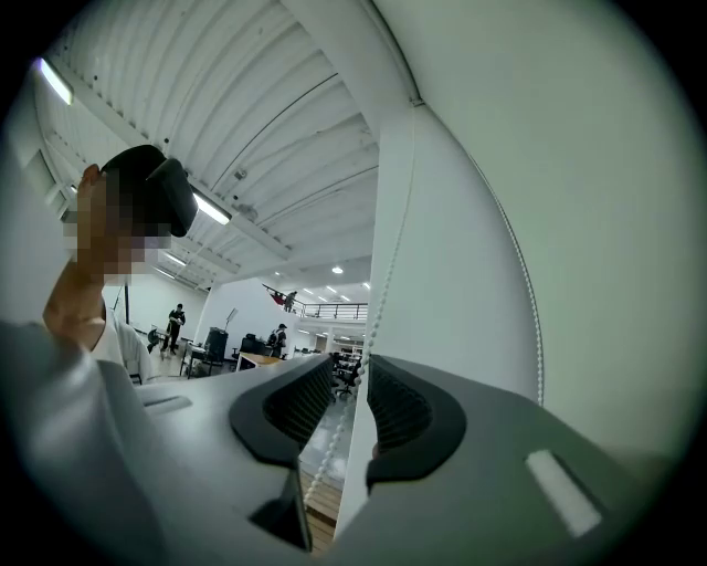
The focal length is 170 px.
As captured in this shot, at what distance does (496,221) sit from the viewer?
0.171m

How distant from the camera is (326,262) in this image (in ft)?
7.125

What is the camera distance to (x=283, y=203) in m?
1.596

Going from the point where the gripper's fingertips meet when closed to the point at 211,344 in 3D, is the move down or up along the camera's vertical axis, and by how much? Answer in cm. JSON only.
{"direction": "down", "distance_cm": 150.4}

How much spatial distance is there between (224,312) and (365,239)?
4.162 m

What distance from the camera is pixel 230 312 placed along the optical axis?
12.351 feet

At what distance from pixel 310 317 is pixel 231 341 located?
2.277 metres

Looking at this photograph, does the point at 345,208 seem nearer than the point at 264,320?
Yes

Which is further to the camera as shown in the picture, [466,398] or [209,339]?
[209,339]

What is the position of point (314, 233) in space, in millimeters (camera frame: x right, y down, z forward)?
(-493, -557, 2014)

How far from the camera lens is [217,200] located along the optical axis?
58.79 inches

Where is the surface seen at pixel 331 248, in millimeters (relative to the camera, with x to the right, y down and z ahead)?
(-268, -372, 2021)

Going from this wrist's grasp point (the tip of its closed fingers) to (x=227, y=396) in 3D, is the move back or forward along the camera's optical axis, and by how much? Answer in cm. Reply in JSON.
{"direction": "back", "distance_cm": 6.1}

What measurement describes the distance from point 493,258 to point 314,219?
1831 mm

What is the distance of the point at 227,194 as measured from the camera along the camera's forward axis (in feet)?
4.825

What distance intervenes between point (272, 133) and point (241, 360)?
13.220ft

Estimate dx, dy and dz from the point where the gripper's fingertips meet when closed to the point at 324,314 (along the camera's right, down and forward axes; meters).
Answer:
(-0.821, 0.964, 4.462)

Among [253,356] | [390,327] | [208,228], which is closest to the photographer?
[390,327]

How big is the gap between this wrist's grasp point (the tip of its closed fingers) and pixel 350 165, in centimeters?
141.3

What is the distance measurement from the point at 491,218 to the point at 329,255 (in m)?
1.906

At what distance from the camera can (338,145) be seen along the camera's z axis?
3.345 ft

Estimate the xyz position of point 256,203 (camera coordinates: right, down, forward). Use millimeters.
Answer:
(-1078, -828, 1613)

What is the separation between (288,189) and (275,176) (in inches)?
7.00

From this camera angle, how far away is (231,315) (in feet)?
12.388

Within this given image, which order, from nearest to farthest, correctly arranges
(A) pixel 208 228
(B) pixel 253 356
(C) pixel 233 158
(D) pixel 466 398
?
(D) pixel 466 398 < (C) pixel 233 158 < (A) pixel 208 228 < (B) pixel 253 356

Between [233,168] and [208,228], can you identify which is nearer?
[233,168]

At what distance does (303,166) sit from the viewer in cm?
119.8
